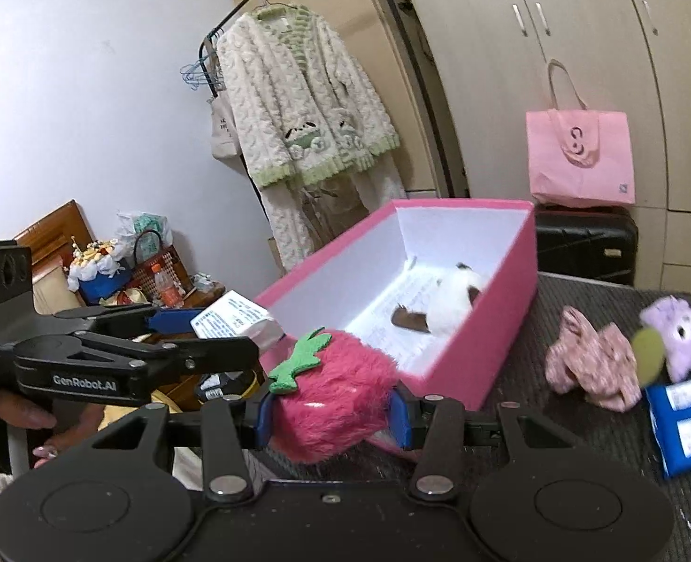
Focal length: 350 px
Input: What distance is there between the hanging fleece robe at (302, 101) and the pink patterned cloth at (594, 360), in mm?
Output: 1037 mm
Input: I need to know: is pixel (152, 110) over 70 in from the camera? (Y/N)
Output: N
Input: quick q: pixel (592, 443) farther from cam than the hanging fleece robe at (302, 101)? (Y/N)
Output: N
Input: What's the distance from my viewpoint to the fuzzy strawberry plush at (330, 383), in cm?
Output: 11.9 cm
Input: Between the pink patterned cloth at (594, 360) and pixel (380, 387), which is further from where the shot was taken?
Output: The pink patterned cloth at (594, 360)
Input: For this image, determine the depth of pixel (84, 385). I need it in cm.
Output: 11.5 cm
